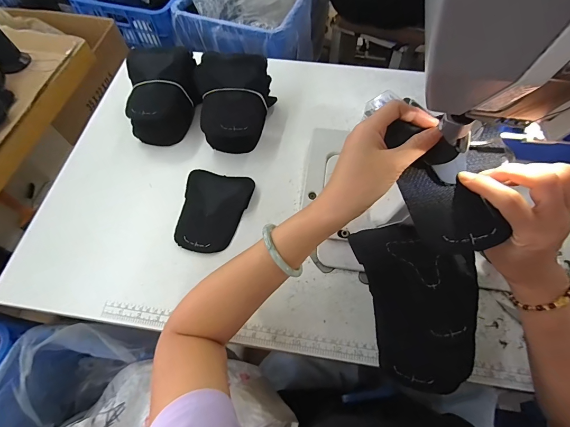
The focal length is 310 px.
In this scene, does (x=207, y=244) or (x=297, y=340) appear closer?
(x=297, y=340)

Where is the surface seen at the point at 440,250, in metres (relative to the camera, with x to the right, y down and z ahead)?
(0.137, 0.032, 0.273)

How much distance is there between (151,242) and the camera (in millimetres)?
449

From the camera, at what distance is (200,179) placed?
1.620 feet

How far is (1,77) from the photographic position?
23.24 inches

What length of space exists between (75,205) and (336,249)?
0.40m

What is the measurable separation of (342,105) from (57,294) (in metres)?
0.55

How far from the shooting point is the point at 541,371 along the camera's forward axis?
32.3 centimetres

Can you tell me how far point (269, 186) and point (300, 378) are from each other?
0.33 m

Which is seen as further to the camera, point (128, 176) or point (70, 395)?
point (70, 395)

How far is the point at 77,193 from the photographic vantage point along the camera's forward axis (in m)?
0.48

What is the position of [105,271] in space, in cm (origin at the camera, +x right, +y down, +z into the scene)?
(-25.4, 8.2, 43.4)

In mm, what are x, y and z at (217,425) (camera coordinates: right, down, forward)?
(-50, 158, 229)

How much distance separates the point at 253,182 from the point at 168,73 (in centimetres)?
22.5

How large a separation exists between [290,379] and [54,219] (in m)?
0.46

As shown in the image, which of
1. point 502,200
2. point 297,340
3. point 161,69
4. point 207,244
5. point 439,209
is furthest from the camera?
point 161,69

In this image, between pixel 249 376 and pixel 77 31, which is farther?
pixel 77 31

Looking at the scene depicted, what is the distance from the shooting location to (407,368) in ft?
1.07

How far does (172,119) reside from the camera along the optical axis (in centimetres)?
52.0

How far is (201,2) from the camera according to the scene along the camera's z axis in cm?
101.5

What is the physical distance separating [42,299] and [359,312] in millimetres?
427

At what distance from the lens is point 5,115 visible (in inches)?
21.38

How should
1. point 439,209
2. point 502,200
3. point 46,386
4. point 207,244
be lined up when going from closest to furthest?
point 502,200 → point 439,209 → point 207,244 → point 46,386
